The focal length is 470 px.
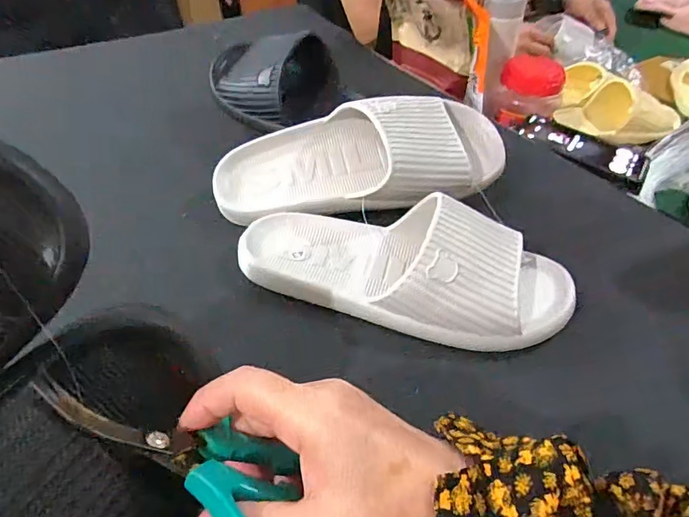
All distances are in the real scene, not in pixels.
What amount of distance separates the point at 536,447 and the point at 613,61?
1044mm

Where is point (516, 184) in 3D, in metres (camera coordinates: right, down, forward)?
(0.217, -0.095, 0.612)

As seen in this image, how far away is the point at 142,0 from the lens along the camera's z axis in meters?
0.976

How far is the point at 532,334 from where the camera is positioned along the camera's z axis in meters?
0.365

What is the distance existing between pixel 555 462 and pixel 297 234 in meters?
0.272

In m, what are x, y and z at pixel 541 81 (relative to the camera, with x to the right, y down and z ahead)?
(0.282, -0.253, 0.692)

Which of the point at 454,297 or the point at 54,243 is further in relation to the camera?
the point at 454,297

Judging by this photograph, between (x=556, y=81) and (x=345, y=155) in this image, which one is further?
(x=556, y=81)

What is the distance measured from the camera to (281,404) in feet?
0.652

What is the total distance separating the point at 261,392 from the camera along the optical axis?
203 mm

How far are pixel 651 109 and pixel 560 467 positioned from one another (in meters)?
0.807

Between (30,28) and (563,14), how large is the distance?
115.9 cm

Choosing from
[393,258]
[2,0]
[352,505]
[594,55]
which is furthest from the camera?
[594,55]

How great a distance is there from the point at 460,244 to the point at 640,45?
1.426 m

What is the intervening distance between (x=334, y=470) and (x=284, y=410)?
3.1 centimetres

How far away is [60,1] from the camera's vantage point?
35.86 inches

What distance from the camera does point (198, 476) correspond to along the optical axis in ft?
0.613

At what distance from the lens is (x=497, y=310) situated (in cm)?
33.9

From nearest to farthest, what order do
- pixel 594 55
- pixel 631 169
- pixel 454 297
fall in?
1. pixel 454 297
2. pixel 631 169
3. pixel 594 55

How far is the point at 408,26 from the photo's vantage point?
74.9cm

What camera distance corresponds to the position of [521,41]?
1012 millimetres

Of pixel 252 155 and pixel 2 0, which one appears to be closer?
pixel 252 155

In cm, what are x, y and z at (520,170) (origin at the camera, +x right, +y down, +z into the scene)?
(22.5, -11.3, 61.7)
